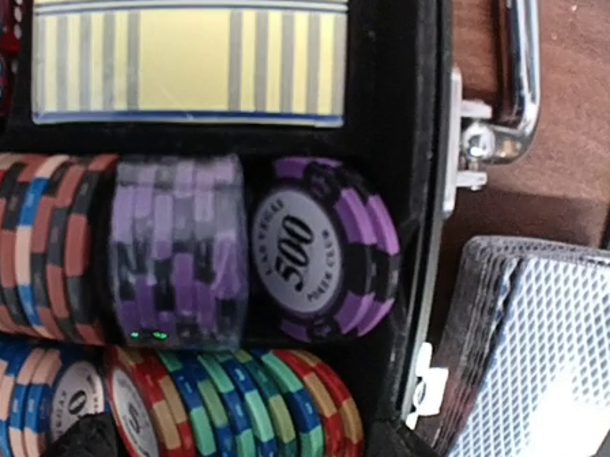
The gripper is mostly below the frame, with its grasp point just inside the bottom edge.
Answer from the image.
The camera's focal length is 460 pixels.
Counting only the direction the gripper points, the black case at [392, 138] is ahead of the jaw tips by 1.7 cm.
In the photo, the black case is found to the right of the gripper.
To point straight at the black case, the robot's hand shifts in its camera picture up.
